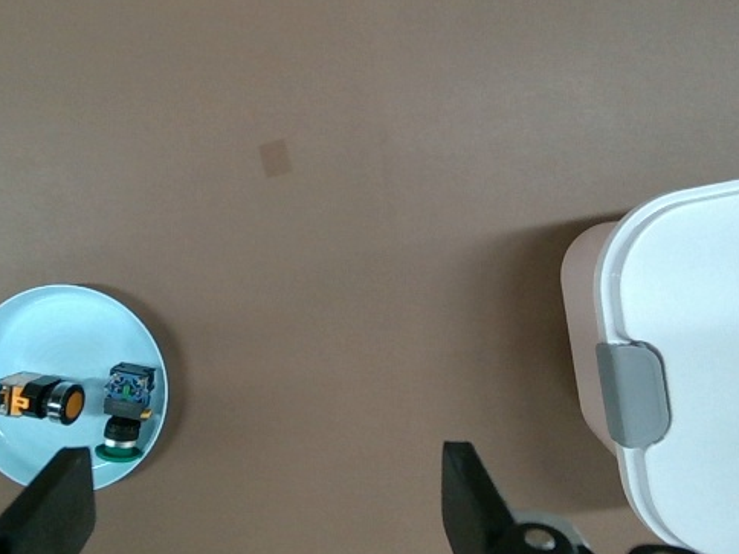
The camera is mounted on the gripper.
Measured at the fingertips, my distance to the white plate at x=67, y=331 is 41.8 cm.
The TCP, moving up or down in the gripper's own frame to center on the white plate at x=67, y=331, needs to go 5.9 cm down.
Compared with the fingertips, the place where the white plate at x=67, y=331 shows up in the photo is higher.
